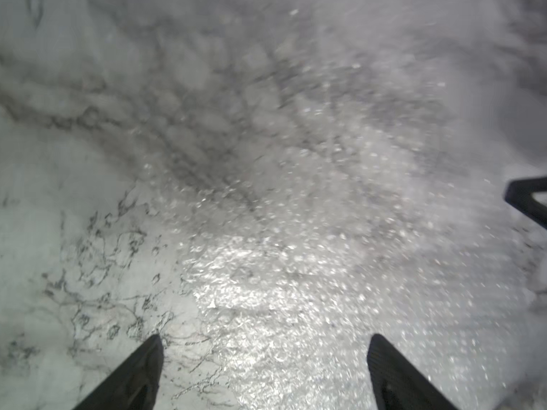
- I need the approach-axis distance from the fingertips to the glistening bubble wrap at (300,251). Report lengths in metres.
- 0.085 metres forward.
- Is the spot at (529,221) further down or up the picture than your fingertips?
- In the picture, the spot at (529,221) appears further up.
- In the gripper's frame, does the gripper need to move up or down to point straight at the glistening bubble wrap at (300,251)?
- It's down in the gripper's frame.
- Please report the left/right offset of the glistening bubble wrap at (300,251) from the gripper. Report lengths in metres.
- Around 0.031 metres right.
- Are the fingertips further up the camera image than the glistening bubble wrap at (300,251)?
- No.
